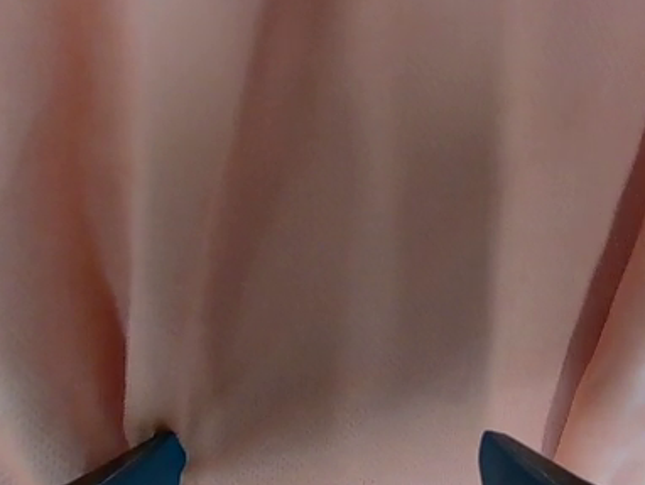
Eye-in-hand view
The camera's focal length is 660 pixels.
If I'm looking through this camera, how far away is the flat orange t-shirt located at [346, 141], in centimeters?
13.4 cm.
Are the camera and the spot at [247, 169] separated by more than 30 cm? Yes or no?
No.
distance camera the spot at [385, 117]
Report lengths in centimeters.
13.4 cm.
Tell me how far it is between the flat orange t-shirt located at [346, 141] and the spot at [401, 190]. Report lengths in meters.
0.017 m.
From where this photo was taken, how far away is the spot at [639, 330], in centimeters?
16.7 cm.
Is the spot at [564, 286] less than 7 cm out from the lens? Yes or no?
No.
